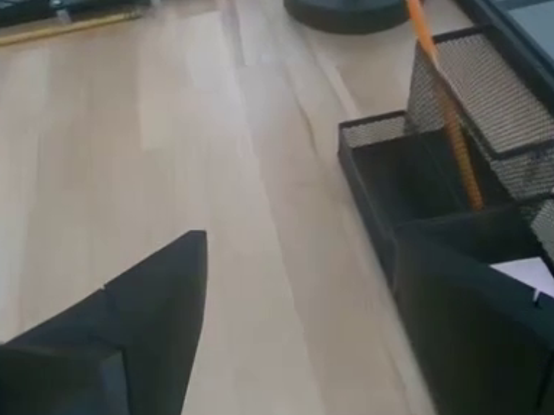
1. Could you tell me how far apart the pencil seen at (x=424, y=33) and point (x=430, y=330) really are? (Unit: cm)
24.5 cm
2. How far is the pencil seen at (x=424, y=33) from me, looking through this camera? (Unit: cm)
28.8 cm
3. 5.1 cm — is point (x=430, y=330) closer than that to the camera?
No
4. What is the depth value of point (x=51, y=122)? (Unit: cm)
42.8 cm
